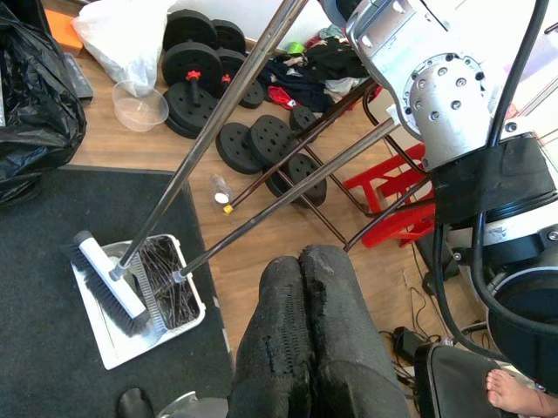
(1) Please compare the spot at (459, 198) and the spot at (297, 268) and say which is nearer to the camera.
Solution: spot at (297, 268)
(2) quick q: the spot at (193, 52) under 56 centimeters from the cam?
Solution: no
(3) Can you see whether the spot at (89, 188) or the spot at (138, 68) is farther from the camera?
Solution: spot at (138, 68)
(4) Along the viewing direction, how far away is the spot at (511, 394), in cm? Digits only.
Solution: 89.9
